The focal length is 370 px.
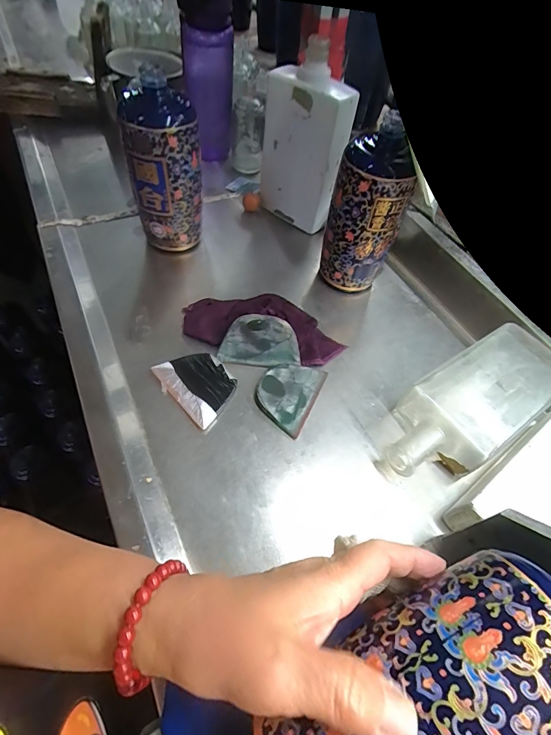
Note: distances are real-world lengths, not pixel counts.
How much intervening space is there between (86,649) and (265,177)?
1.821 ft

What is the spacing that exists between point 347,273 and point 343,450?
0.718 feet

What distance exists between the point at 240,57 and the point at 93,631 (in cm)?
81.2

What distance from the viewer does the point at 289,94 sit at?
43.4 centimetres

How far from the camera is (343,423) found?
1.195 ft

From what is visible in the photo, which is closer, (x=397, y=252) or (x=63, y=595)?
(x=63, y=595)

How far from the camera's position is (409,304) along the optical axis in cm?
48.1

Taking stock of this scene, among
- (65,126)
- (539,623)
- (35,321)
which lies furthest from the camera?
(35,321)

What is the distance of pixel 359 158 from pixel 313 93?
0.397 ft

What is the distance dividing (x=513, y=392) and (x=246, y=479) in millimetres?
268

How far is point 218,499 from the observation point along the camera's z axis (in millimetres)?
310

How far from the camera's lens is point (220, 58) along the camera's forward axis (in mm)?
534

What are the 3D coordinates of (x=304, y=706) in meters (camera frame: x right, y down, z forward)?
(0.011, 0.127, 0.137)

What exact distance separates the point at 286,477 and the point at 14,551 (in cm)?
19.9

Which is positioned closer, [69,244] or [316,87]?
[316,87]

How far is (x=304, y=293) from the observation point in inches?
18.89

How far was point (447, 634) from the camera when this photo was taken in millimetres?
165

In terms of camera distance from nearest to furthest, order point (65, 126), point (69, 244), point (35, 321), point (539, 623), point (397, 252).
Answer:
point (539, 623) → point (69, 244) → point (397, 252) → point (65, 126) → point (35, 321)

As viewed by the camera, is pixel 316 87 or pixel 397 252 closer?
pixel 316 87

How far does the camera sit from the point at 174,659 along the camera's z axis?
0.503 ft

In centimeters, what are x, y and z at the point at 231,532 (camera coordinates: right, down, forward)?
(-3.6, 13.6, 30.0)

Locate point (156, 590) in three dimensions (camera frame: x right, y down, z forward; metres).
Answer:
(-0.058, 0.108, 0.177)

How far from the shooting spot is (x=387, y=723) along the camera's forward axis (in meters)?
0.14
